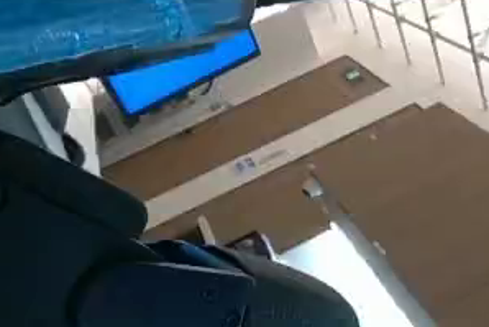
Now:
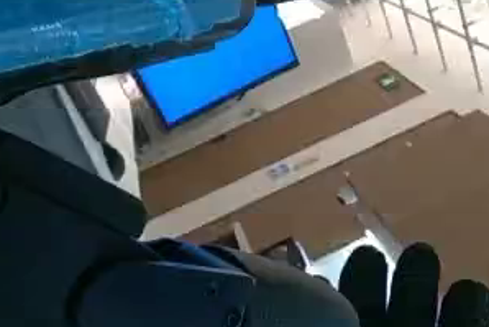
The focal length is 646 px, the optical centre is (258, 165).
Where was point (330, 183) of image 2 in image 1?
[295, 176]
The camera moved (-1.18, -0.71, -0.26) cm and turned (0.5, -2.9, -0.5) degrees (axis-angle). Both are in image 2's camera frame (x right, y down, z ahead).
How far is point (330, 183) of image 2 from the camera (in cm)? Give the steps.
Same point in image 1: (295, 176)
Lens distortion: small
Corrected for the turn = (295, 176) rotated by (-0.5, 2.9, 0.5) degrees = (328, 182)
Shift in x = 328 - 330 = -2 px, too small to triangulate
Depth ≈ 414.3 cm
